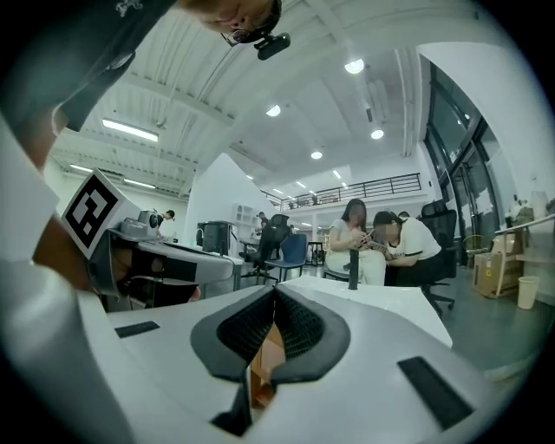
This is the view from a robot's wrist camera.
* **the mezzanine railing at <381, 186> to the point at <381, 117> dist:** 2.75 meters.
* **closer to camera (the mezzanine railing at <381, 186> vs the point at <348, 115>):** The point at <348, 115>.
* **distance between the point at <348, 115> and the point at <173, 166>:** 5.90 meters.
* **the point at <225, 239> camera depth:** 2.52 meters.
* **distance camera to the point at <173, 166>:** 3.05 meters.
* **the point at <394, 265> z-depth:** 0.83 meters.
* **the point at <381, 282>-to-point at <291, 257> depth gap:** 0.94 meters.
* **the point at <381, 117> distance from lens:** 3.16 meters.
